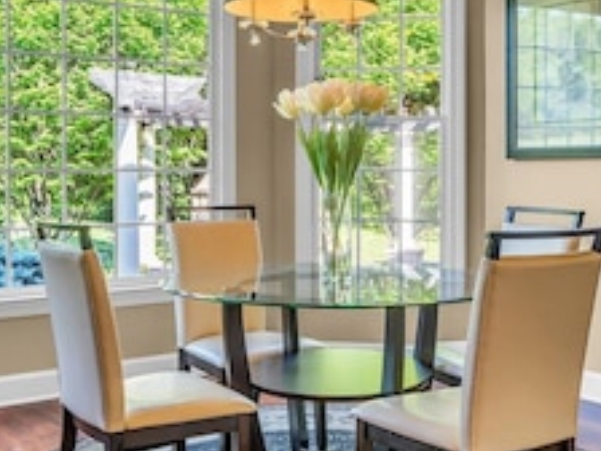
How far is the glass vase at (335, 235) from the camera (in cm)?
330.0
